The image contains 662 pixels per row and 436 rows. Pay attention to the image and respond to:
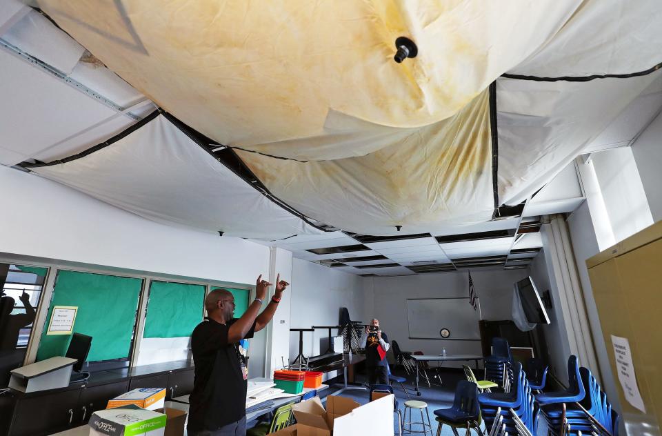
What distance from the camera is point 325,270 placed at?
25.4 ft

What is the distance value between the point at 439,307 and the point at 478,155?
8441 mm

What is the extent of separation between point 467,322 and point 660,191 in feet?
26.2

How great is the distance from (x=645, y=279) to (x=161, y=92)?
180 cm

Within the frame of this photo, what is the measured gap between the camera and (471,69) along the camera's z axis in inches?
40.0

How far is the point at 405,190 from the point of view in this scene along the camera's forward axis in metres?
2.19

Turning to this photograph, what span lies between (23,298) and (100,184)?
4.23 ft

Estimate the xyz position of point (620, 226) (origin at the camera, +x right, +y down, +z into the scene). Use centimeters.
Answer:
(258, 8, 282)

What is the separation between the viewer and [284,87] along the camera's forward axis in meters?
1.14

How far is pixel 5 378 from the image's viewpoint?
8.03 feet

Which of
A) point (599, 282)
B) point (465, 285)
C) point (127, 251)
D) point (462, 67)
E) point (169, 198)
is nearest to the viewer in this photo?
point (462, 67)

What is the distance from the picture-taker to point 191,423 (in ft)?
6.72

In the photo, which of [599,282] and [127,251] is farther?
[127,251]

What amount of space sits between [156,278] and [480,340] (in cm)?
823

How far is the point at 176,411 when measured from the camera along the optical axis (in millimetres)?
2557

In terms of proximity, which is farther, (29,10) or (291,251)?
(291,251)

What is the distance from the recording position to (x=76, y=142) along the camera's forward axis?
6.50ft

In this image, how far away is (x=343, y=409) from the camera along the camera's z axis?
2.10 m

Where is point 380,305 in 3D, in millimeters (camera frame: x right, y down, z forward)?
(1582, 2760, 10039)

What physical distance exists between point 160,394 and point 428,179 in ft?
9.05

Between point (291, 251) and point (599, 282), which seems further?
point (291, 251)

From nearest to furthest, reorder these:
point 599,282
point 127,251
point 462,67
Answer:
point 462,67, point 599,282, point 127,251

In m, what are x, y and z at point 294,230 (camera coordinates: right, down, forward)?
(-0.42, 0.14, 3.61)
